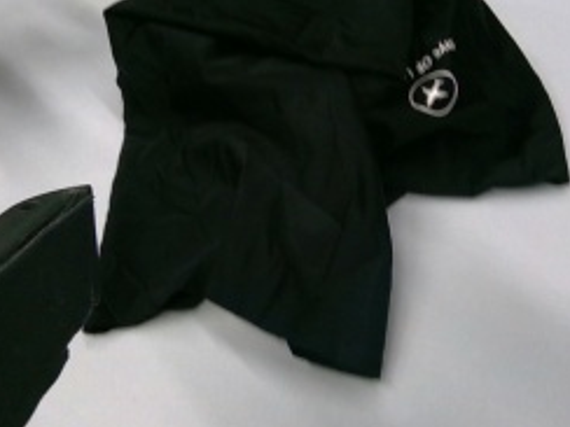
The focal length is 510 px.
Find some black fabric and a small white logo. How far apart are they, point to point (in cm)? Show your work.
Black fabric: pixel (300, 52), depth ≈ 23.0 cm
Small white logo: pixel (433, 94), depth ≈ 22.9 cm
Offset in the image plane ≈ 6.3 cm
Depth offset = 23.0 − 22.9 = 0.1 cm
Straight-line distance = √(offset in the image plane² + depth offset²) = √(6.3² + 0.1²) = 6.3 cm
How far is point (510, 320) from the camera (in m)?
0.18
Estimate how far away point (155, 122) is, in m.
0.29
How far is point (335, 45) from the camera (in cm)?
23.0
